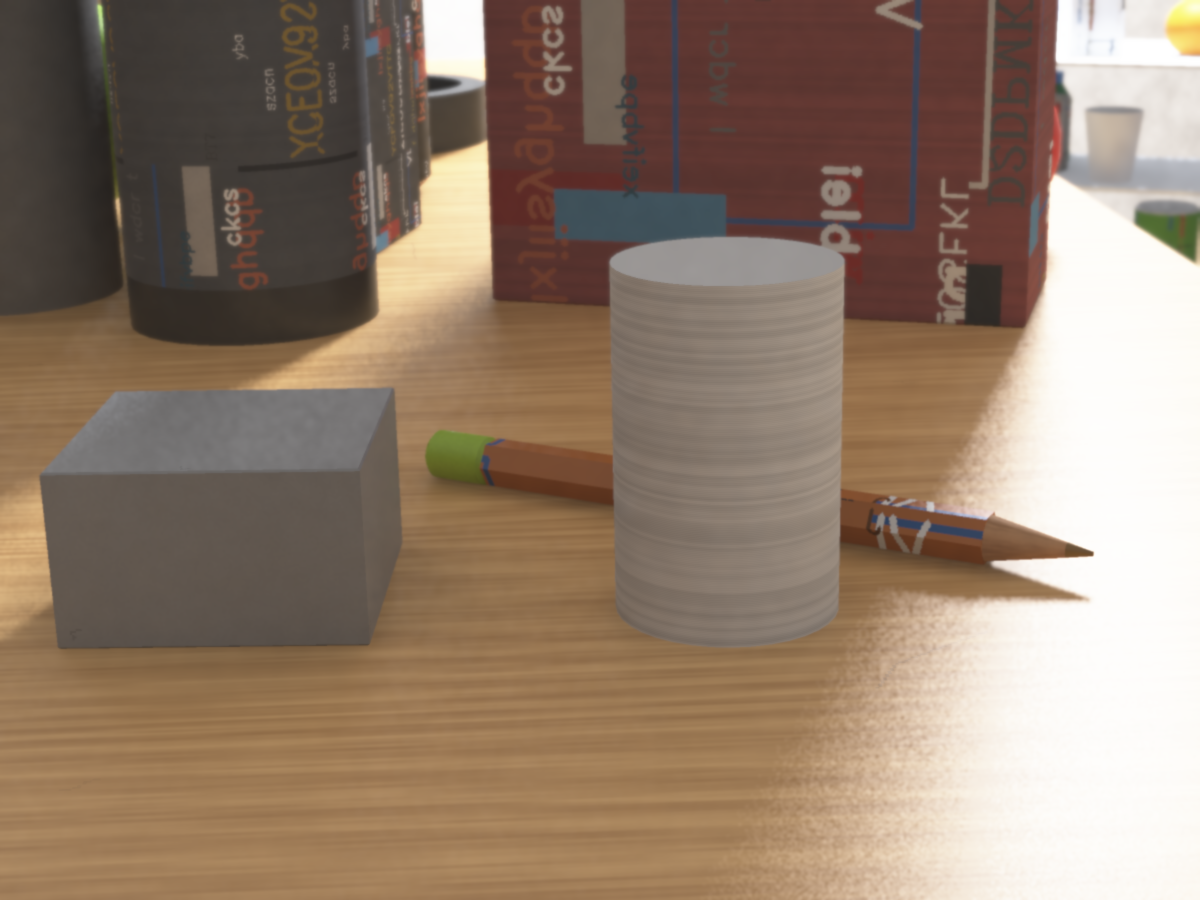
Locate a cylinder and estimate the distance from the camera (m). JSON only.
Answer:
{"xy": [727, 438], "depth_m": 0.320}

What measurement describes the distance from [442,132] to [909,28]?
348 mm

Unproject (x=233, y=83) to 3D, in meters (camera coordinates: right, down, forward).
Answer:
(-0.093, -0.093, 0.510)

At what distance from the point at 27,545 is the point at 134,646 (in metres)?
0.061

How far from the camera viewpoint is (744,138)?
538mm

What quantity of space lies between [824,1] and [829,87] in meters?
0.022

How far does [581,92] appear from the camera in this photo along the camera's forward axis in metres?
0.548

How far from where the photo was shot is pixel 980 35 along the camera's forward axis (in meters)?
0.512

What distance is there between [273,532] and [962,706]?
0.114 m

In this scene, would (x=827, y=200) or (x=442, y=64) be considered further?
(x=442, y=64)

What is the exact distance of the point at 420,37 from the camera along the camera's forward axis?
2.374 ft

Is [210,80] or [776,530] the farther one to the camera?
[210,80]

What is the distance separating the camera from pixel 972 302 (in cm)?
53.3

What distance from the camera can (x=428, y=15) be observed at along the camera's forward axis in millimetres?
4052

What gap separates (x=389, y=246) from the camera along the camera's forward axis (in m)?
0.652

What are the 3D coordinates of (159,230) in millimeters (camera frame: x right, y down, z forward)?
(-116, -58, 526)

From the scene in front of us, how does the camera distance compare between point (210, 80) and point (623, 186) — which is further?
point (623, 186)

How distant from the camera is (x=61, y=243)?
0.571 metres
